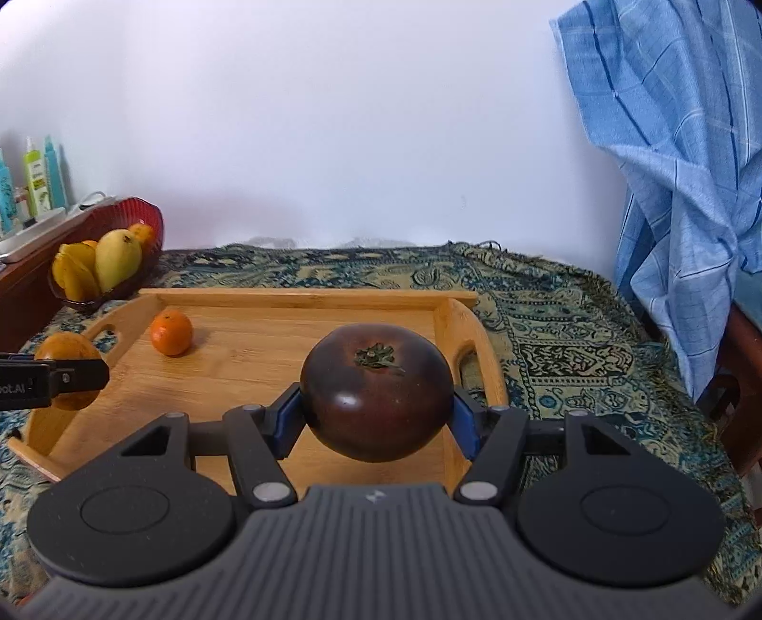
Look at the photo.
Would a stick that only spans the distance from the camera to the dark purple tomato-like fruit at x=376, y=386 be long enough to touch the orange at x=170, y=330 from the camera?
no

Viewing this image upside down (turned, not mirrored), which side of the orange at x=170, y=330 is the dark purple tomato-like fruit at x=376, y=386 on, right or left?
left

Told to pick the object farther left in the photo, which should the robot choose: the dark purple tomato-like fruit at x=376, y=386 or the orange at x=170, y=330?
the orange

